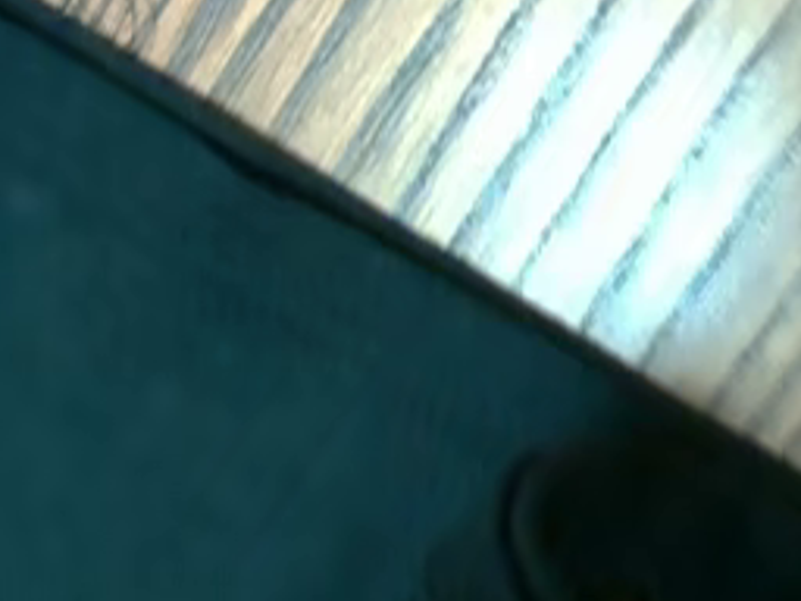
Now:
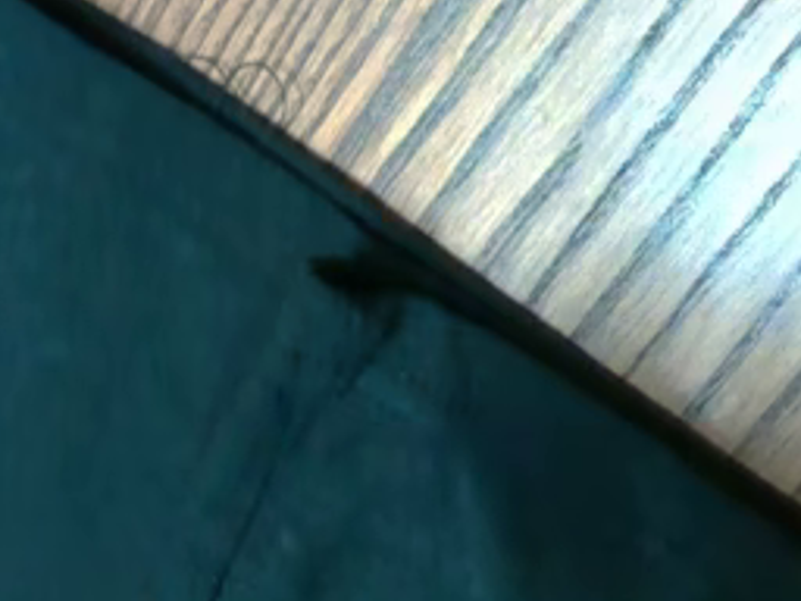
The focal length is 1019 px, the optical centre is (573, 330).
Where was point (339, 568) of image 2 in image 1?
[227, 552]
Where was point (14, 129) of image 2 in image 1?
out of view
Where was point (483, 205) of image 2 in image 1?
[366, 85]
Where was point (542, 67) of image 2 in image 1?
out of view
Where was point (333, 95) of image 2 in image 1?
out of view
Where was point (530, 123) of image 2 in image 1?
out of view
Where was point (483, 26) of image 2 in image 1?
out of view
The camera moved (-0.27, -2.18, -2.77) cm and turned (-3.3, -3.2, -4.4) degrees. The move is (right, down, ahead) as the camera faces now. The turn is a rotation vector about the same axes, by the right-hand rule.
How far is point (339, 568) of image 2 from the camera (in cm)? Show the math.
Match in image 1: (227, 552)
Lens distortion: small
With the camera's turn undone = (227, 552) rotated by (3.3, 3.2, 4.4) degrees = (279, 464)
Parallax in y = 464 − 568 = -104 px
Pixels from centre = 464 − 330 = 134 px
Depth = (focal length × move down − pixels from centre × move ahead) / parallax = (1019 × (-2.18) − 134 × (-2.77)) / (-104) = (-2221.42 − (-371.18)) / (-104) = -1850.24 / (-104) = 17.8 cm
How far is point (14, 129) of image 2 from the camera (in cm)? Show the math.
Match in image 1: out of view, so can't triangulate
Estimated depth ≈ 18.8 cm
